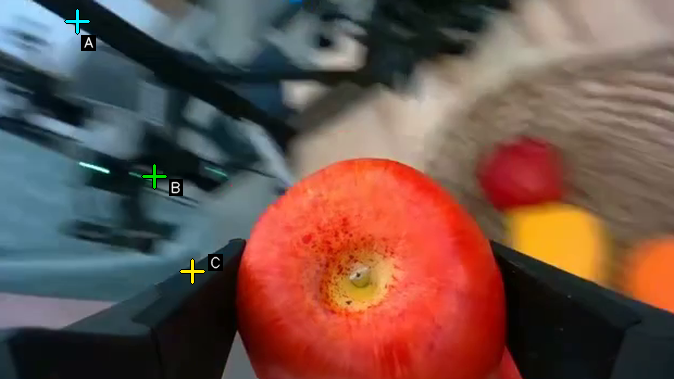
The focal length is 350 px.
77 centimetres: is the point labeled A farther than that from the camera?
no
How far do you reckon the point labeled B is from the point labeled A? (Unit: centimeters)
Approximately 33.5 centimetres.
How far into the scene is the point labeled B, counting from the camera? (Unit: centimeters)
About 72.2 centimetres from the camera.
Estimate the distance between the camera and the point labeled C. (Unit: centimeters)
Roughly 8.1 centimetres from the viewpoint.
